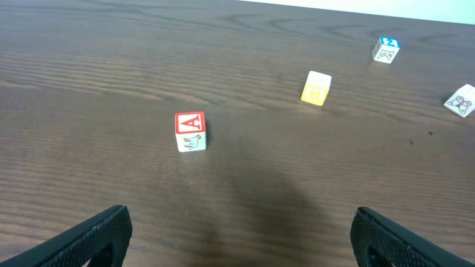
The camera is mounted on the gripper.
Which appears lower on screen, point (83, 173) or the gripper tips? the gripper tips
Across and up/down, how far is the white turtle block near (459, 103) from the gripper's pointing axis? 12.0 inches right / 1.4 inches down
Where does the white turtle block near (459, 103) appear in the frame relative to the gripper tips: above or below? above
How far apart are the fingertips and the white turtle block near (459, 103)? approx 15.5 inches
